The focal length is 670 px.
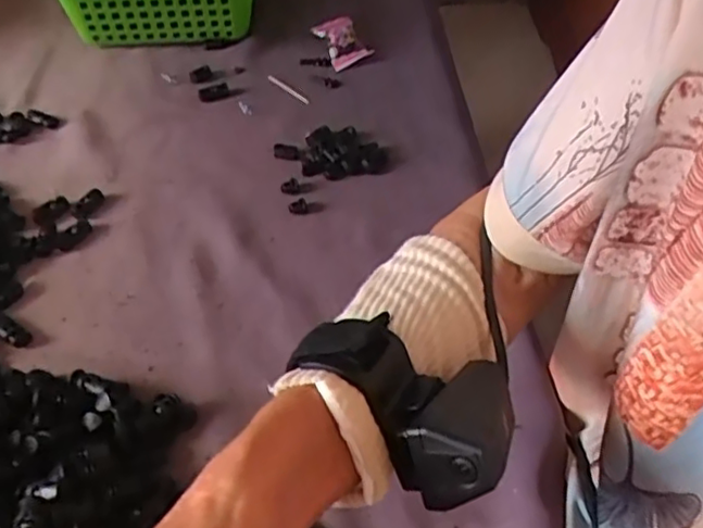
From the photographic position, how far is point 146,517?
0.344 metres

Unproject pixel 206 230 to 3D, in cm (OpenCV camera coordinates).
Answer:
(-10.9, -2.5, 51.2)

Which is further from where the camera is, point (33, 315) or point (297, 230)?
point (297, 230)

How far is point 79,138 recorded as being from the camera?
0.593 meters

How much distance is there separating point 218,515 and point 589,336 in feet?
0.722

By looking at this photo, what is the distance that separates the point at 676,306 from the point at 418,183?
1.044 feet

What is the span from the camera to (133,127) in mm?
611

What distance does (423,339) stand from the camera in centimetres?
29.7

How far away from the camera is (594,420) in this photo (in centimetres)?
39.1

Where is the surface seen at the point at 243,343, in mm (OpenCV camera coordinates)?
(-70, 52, 443)

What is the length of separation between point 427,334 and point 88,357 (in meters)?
0.245

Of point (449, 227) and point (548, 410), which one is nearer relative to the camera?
point (449, 227)

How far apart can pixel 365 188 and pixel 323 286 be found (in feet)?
0.368

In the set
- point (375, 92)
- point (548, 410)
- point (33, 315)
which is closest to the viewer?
point (548, 410)

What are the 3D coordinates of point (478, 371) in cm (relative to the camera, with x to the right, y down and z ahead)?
(5.5, 4.6, 29.0)

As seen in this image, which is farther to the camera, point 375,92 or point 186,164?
point 375,92

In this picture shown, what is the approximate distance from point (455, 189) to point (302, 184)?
0.124 metres

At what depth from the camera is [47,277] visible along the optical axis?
18.79 inches

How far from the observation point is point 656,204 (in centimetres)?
27.6

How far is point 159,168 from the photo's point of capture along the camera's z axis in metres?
0.566

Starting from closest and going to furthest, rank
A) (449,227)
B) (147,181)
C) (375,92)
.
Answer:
(449,227), (147,181), (375,92)

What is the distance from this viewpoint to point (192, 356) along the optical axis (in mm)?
436

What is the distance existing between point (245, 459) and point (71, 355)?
0.859ft
